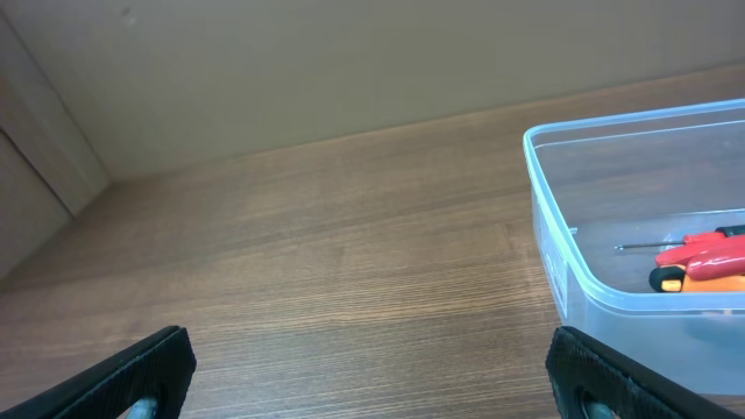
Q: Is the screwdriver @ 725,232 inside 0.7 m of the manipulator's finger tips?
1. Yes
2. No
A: 1
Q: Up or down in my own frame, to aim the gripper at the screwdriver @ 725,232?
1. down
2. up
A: 1
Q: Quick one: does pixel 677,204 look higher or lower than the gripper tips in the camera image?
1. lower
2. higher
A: 2
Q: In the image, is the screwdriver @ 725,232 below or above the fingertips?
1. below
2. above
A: 2
